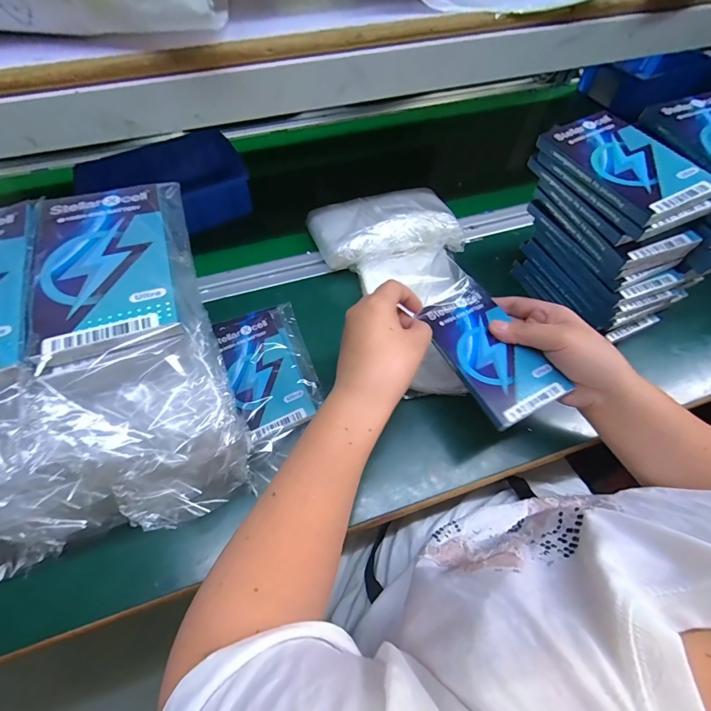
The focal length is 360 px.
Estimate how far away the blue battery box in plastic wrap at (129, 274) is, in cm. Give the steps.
Opposite edges: (114, 190), (114, 346)
Real size ≈ 10.2 cm
Size in the image = 346 - 190 = 156 px
Depth = focal length · real size / size in the image = 360 · 10.2 / 156 = 23.5 cm
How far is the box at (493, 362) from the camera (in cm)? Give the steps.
Opposite edges: (460, 280), (554, 401)
Real size ≈ 14.0 cm
Size in the image = √((554 - 460)² + (401 - 280)²) = 153 px
Depth = focal length · real size / size in the image = 360 · 14.0 / 153 = 32.9 cm
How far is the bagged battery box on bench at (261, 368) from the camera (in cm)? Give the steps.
Opposite edges: (250, 312), (290, 431)
Real size ≈ 13.2 cm
Size in the image = √((290 - 250)² + (431 - 312)²) = 126 px
Depth = focal length · real size / size in the image = 360 · 13.2 / 126 = 37.7 cm
